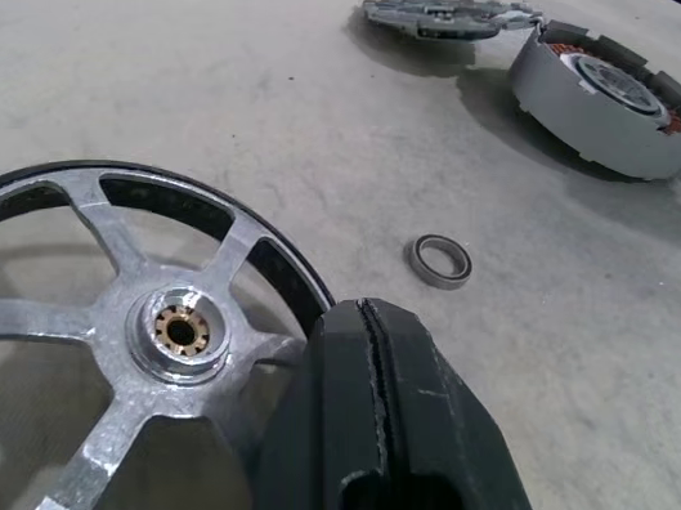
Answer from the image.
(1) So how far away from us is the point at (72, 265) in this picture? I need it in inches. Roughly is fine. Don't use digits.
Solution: five inches
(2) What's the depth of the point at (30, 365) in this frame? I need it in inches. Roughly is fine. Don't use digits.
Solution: four inches
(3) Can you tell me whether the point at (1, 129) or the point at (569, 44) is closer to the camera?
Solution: the point at (1, 129)
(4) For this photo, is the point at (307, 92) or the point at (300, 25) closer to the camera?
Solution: the point at (307, 92)
